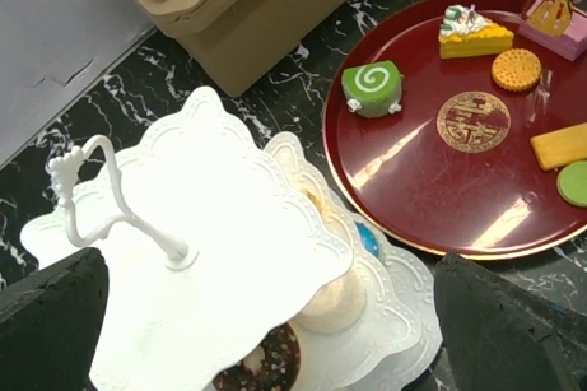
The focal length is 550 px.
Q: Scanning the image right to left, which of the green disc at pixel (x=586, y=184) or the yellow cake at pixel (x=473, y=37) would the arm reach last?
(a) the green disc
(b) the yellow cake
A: (b) the yellow cake
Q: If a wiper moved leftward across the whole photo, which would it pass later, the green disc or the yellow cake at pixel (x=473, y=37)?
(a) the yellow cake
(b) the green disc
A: (a) the yellow cake
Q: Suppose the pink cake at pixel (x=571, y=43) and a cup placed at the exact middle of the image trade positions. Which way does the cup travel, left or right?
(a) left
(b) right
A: (b) right
